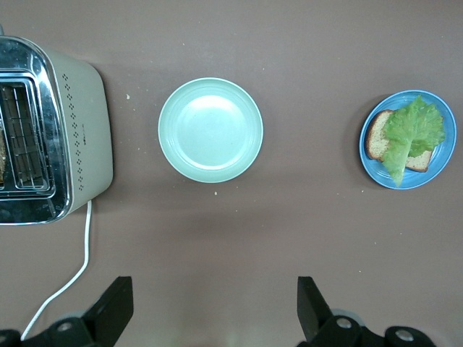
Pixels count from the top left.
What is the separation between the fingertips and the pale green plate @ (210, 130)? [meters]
The distance from the fingertips to the pale green plate @ (210, 130) is 0.414 m.
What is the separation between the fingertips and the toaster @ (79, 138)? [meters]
The distance from the fingertips to the toaster @ (79, 138) is 0.348 m.
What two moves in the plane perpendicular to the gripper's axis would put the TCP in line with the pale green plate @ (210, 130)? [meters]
To line the gripper up with the pale green plate @ (210, 130) in its own frame, it should move 0.035 m to the left and 0.118 m up.
